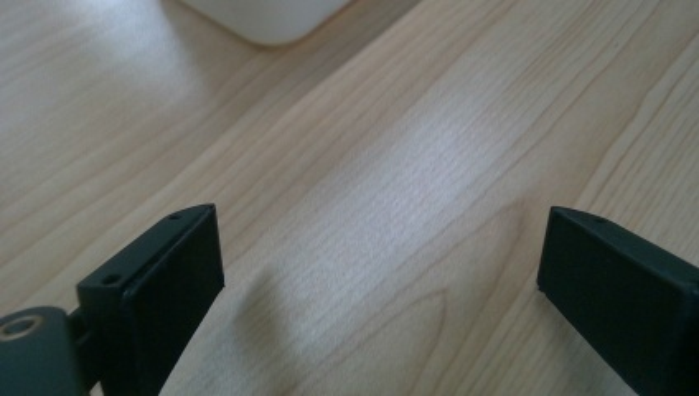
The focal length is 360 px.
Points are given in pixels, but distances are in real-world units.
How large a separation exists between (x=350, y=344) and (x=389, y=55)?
120 mm

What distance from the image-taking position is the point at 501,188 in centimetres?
12.2

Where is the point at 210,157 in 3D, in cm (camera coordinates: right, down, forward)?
(-5.6, -1.6, 14.3)

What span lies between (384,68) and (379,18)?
0.034 meters

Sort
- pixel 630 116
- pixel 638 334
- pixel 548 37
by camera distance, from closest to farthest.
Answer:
pixel 638 334 → pixel 630 116 → pixel 548 37

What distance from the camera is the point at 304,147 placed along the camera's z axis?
0.459ft

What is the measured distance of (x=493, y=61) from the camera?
15.0cm

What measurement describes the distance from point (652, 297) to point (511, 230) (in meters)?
0.053

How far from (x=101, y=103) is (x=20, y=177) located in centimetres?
4.5

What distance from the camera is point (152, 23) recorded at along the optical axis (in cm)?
19.1

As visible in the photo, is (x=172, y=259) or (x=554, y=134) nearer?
(x=172, y=259)

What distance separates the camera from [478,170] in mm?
126

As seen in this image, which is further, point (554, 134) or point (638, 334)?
point (554, 134)

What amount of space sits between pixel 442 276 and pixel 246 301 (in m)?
0.062

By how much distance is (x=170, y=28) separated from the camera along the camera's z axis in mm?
187

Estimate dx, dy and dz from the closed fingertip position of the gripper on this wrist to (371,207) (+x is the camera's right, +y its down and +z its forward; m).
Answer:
(-0.002, -0.004, 0.011)

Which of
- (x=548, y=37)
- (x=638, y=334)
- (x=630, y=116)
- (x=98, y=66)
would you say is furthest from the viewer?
(x=98, y=66)

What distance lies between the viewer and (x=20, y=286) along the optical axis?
126 mm

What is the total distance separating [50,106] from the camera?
0.169 m

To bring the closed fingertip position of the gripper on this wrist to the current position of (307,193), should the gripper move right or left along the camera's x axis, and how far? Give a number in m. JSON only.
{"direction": "left", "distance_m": 0.025}

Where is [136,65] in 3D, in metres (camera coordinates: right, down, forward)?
(-0.106, -0.066, 0.176)

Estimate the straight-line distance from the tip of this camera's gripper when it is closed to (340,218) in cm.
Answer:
1.6

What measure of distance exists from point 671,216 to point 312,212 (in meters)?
0.114

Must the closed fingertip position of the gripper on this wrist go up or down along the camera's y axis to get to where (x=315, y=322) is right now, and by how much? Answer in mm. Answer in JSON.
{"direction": "down", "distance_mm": 30}

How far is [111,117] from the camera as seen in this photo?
0.160 m

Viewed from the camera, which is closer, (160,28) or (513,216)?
(513,216)

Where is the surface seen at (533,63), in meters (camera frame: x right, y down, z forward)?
(0.076, -0.056, 0.147)
